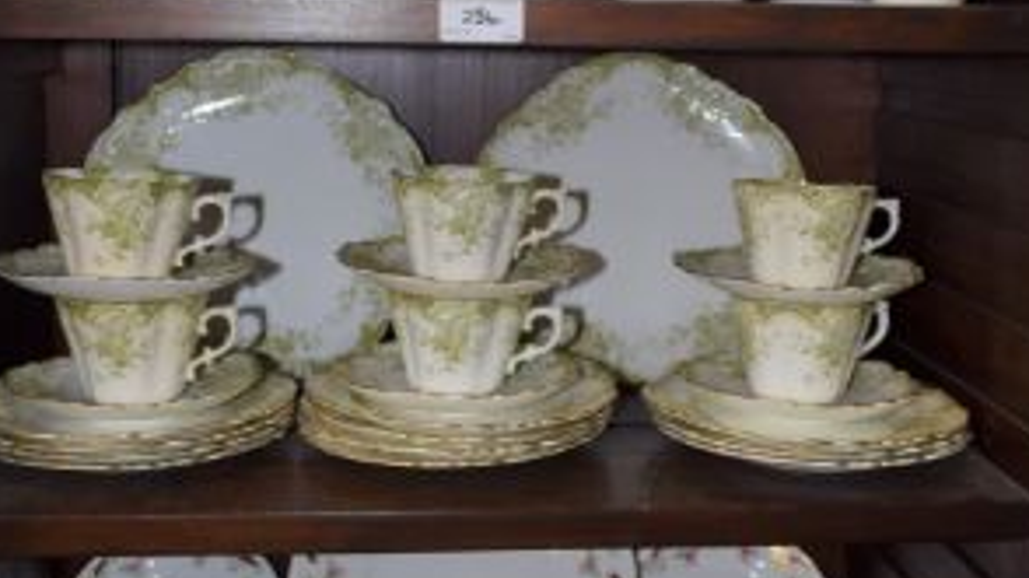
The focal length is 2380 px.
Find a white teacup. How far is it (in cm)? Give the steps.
Position in the image: (145, 345)
Edges: (71, 352), (260, 334)
Apparent span = √((260 − 71)² + (352 − 334)²) = 190 px
Real span ≈ 9.8 cm
Depth = focal length × real span ÷ apparent span = 2380 × 9.8 ÷ 190 = 122.8 cm
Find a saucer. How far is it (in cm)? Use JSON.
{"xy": [120, 289], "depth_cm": 120.0}
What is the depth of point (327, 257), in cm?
141.7
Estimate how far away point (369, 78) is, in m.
1.444
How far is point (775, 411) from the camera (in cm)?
124.5
